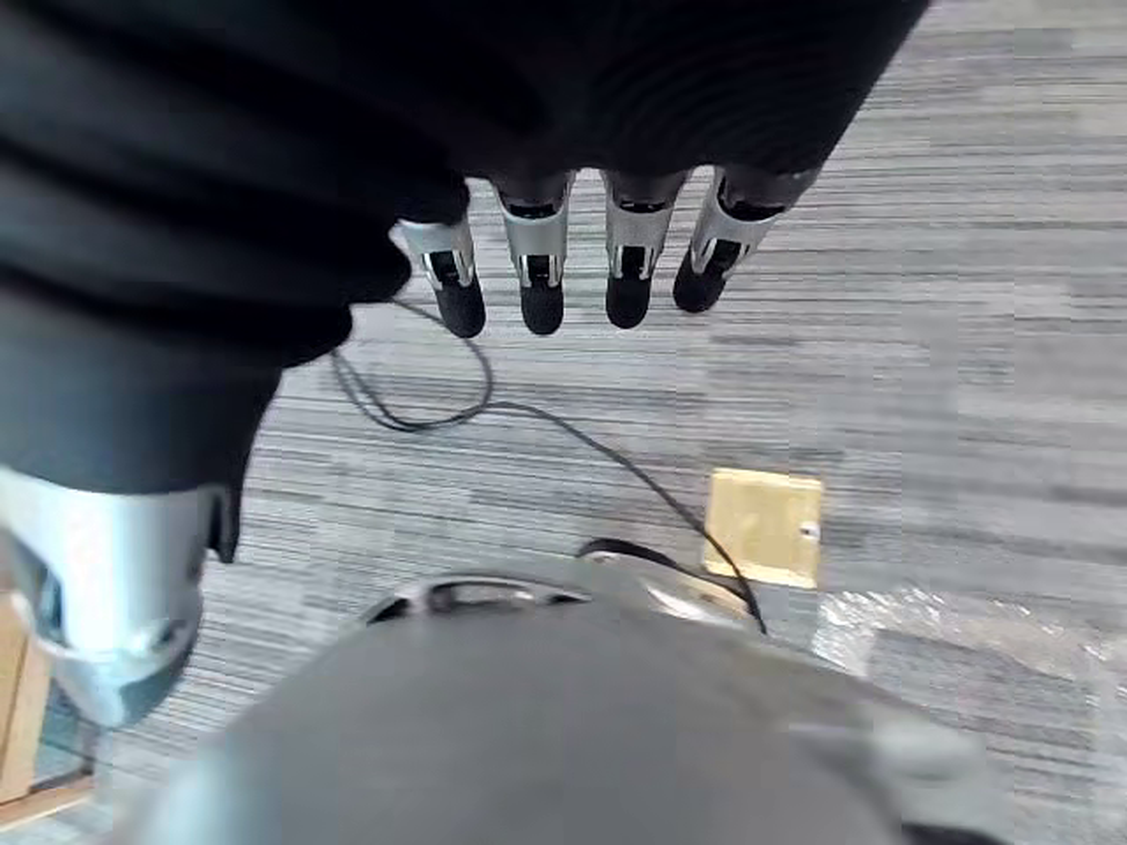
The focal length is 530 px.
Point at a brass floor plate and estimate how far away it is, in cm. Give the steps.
Pixel: (765, 514)
Endpoints: (758, 580), (771, 473)
Apparent size = sqrt((771 - 758)^2 + (580 - 473)^2) = 108 px
True size: about 10.9 cm
Depth = focal length * true size / apparent size = 530 * 10.9 / 108 = 53.5 cm
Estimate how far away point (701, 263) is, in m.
0.14
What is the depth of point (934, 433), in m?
0.52
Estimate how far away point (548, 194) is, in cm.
9.9
